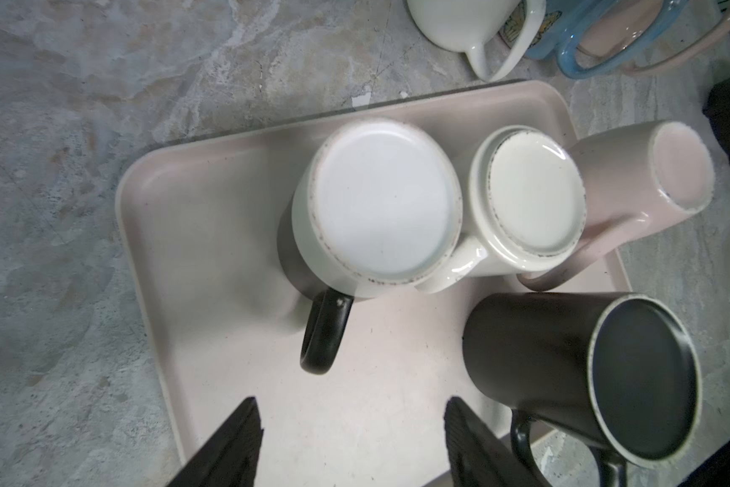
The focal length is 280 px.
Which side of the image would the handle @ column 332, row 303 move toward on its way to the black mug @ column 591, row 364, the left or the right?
right
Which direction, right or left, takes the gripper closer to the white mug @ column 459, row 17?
right
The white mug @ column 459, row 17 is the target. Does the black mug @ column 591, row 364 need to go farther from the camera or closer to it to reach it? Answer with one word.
farther
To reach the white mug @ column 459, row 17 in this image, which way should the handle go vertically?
up
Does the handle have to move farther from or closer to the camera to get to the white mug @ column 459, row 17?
farther
